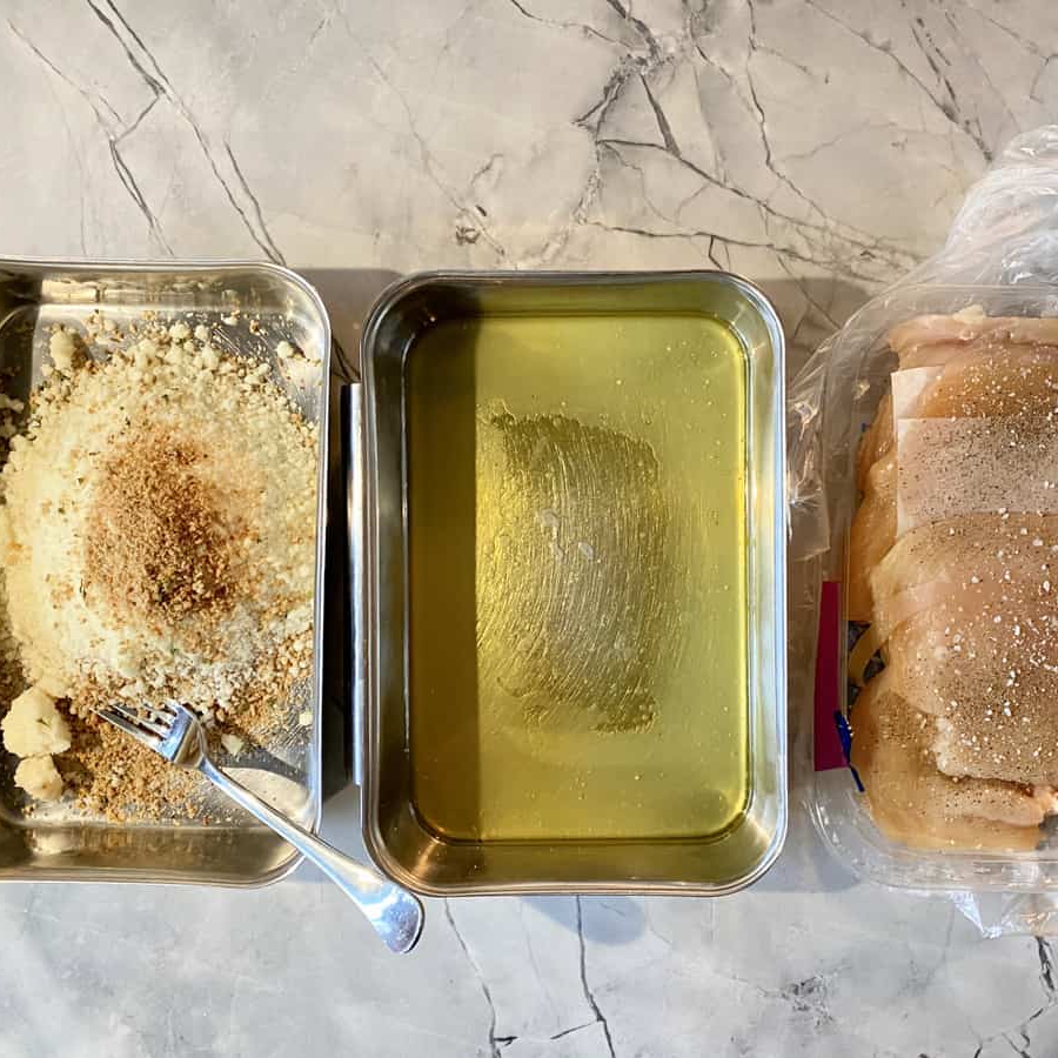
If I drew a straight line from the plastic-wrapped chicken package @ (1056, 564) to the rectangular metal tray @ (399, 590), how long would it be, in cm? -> I'd say 26.7cm.
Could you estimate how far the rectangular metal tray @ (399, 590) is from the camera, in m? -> It's 0.499m away.
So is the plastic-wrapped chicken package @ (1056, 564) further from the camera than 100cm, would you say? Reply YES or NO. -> NO
